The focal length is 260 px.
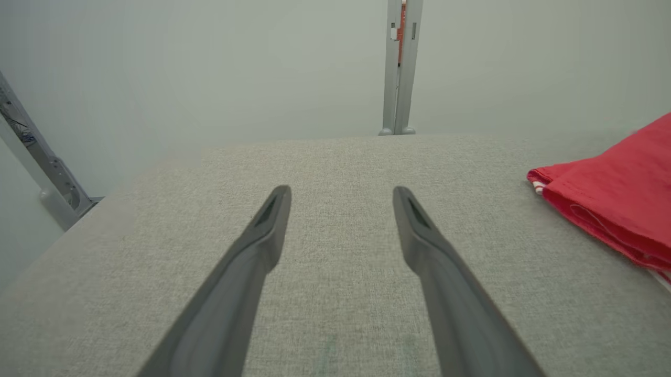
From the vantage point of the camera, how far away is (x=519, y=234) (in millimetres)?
214

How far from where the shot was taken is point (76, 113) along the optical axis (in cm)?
67.1

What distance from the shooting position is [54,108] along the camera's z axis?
659 mm

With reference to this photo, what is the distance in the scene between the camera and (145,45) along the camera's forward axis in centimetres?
59.0

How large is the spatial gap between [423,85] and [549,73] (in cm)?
33.5

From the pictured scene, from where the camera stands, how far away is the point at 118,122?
691 mm

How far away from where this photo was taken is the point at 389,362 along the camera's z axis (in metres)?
0.148

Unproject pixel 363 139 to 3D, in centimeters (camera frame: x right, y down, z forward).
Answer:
(4.6, -6.5, 40.4)

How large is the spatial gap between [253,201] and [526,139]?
1.265 ft

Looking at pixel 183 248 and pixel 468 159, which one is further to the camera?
pixel 468 159

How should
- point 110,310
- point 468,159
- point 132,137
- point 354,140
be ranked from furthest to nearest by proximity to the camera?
point 132,137 → point 354,140 → point 468,159 → point 110,310

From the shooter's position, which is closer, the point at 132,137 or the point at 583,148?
the point at 583,148

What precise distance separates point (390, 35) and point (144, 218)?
61.0 centimetres

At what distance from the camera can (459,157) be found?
0.326m

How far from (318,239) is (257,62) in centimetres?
55.3

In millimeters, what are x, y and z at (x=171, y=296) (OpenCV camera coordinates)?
(-125, 90, 193)

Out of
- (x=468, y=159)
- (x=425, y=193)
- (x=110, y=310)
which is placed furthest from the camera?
(x=468, y=159)

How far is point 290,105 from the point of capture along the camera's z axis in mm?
687

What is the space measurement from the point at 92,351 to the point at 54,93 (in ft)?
2.691

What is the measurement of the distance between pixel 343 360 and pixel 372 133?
25.40 inches

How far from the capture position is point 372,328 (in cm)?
16.4

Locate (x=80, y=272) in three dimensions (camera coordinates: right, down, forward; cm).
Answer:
(-23.0, 8.4, 22.2)

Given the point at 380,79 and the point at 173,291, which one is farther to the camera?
the point at 380,79
